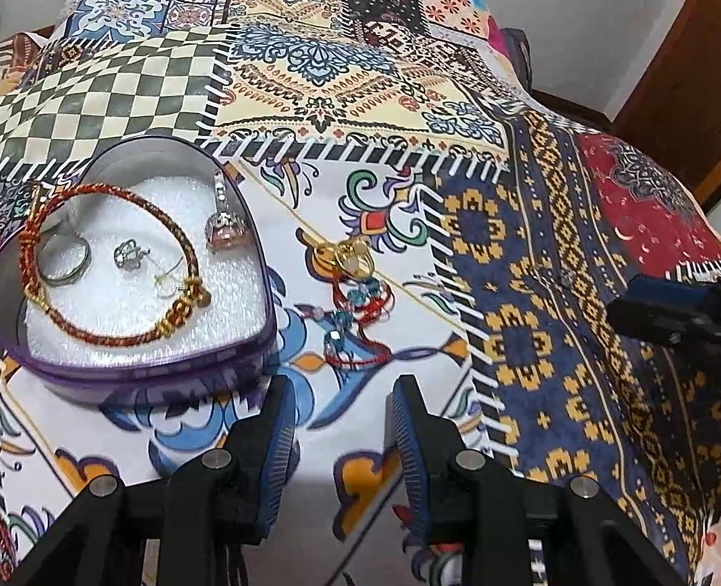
Question: Depth of point (595, 404) from the viewer (centimetres)?
Answer: 15.3

Question: So how far away from us is point (119, 105) in this picture (centimetres)?
Answer: 16.2

Question: At what distance from the camera does point (387, 321) appear (centimetres)?
Answer: 15.2

Question: Could you estimate how far point (593, 379) is from the camera (centimetres)?
Answer: 16.2

Question: If I'm looking through this camera, how far away is point (206, 91) (centimetres)?
Answer: 18.2

Question: depth from camera for point (85, 52)
Report lengths in centimetres.
Answer: 28.1

Question: What's the range from the camera to point (261, 181) (centimetres)?
Answer: 17.1

Question: If you measured straight from point (85, 52) to point (206, 91) with a ruler, what would you get (centimetres)?
Answer: 28.8

